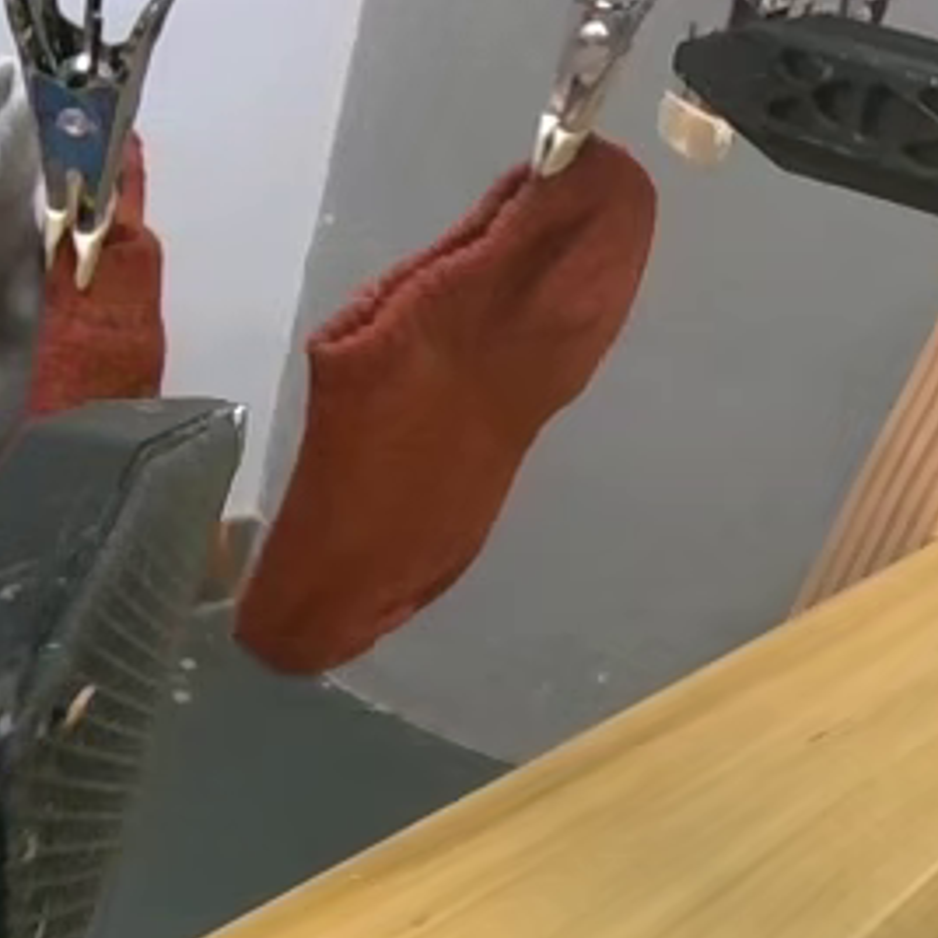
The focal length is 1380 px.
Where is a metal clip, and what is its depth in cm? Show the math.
Pixel: (113, 78)
Opposite edges: (12, 36), (146, 75)
Apparent size = √((146 − 12)² + (75 − 36)²) = 140 px
Physical size ≈ 1.7 cm
Depth = focal length × physical size ÷ apparent size = 1380 × 1.7 ÷ 140 = 16.8 cm
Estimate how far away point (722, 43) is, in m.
0.232
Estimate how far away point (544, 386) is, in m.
0.274
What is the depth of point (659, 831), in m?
0.405
